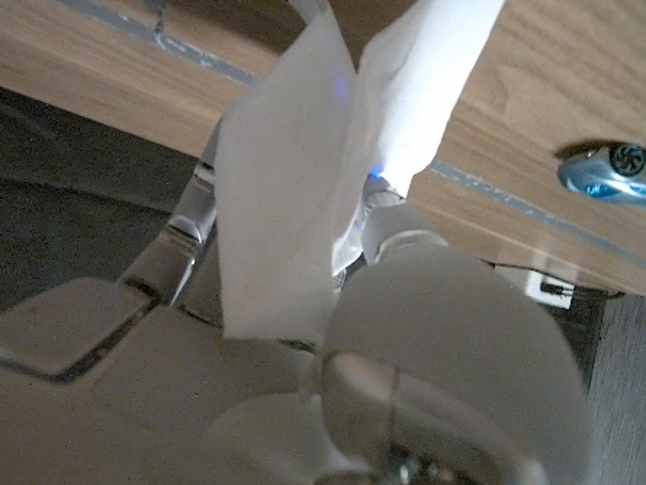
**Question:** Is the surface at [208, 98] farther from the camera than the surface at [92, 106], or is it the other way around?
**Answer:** The surface at [92, 106].

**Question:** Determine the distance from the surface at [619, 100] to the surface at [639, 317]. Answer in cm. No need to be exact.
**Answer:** Roughly 174 cm.

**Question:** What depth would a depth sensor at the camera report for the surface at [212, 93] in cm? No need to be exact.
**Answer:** Roughly 22 cm.

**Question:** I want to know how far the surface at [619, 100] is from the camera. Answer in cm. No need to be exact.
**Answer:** Roughly 15 cm.

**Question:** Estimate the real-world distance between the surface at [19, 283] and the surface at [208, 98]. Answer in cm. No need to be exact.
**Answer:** Roughly 33 cm.

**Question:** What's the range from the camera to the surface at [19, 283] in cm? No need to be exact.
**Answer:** Roughly 33 cm.

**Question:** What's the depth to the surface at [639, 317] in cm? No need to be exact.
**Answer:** Roughly 146 cm.

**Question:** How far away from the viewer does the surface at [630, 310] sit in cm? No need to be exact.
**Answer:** Roughly 149 cm.

